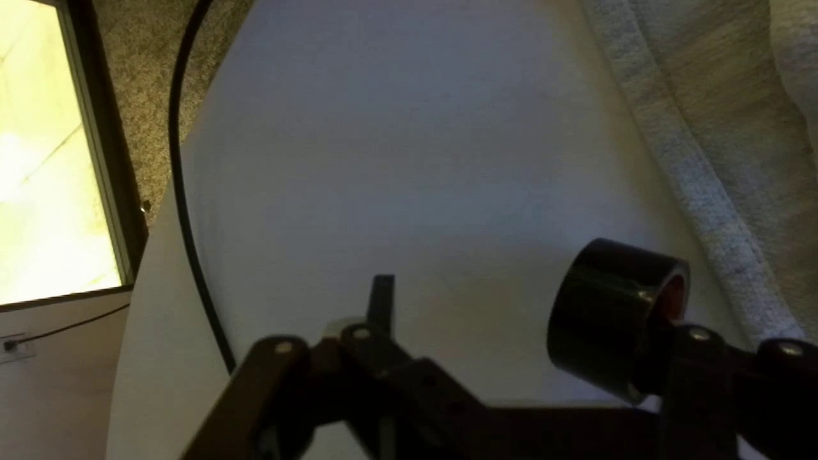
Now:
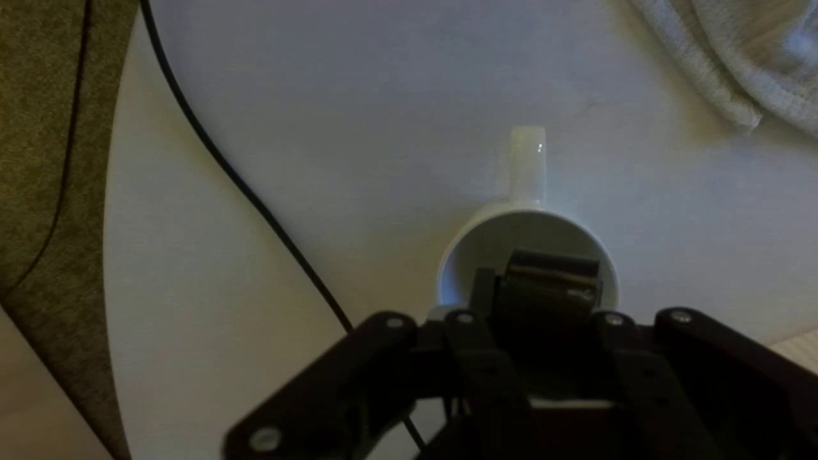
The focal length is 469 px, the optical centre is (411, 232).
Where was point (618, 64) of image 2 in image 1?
hidden
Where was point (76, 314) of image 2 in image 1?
hidden
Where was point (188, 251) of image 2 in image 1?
[175, 390]
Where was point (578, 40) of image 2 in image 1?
hidden
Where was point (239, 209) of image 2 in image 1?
[221, 372]
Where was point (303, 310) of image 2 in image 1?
out of view
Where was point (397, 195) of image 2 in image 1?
hidden
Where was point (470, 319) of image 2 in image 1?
on the gripper
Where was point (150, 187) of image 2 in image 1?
[160, 314]
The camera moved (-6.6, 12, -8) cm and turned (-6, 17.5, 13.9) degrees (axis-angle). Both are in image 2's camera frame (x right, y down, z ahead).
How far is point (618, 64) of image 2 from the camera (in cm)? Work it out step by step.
Match in image 1: hidden, so can't triangulate
Depth by eye ≈ 27.5 cm
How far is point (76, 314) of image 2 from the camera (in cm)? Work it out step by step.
Match in image 1: hidden, so can't triangulate
Depth by eye ≈ 141.0 cm
